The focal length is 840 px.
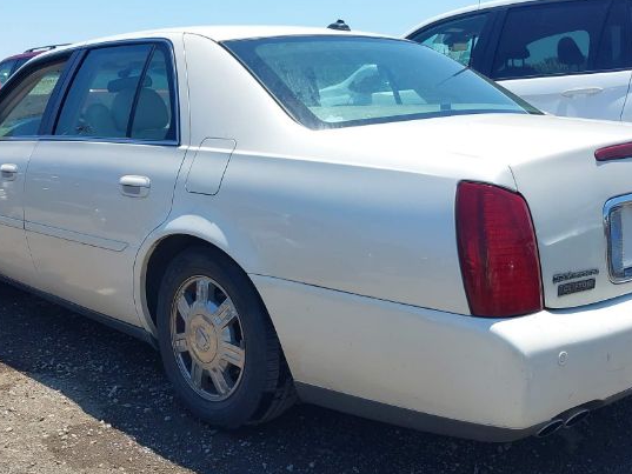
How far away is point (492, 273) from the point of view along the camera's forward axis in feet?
8.08

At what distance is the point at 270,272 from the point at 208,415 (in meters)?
0.79

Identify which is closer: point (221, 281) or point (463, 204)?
point (463, 204)

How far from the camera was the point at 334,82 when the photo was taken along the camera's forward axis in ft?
11.3

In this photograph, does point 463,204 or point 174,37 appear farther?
point 174,37

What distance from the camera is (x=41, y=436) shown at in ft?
11.1

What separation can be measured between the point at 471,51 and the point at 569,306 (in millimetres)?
4123

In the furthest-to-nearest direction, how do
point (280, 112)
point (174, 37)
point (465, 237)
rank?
point (174, 37) > point (280, 112) > point (465, 237)

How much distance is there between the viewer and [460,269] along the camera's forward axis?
2.49m

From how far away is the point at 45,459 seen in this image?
3.20m

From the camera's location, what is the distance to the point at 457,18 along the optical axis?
21.3 ft

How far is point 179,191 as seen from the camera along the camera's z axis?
3346 millimetres

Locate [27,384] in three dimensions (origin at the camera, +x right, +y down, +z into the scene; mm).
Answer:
(-1391, 710, 3954)

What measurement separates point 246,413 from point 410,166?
121 cm

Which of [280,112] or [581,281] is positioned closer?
[581,281]

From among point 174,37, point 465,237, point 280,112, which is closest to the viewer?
point 465,237

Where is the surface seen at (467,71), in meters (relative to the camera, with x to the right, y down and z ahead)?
(0.73, -0.80, 4.07)

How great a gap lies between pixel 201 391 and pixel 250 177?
0.97m

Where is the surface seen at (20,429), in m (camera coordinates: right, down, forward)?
(-1.24, 0.81, 3.45)

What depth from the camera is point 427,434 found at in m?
3.42

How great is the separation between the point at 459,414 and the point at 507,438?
16 centimetres

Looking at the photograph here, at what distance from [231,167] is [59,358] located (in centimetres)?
177

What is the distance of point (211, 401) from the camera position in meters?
3.38
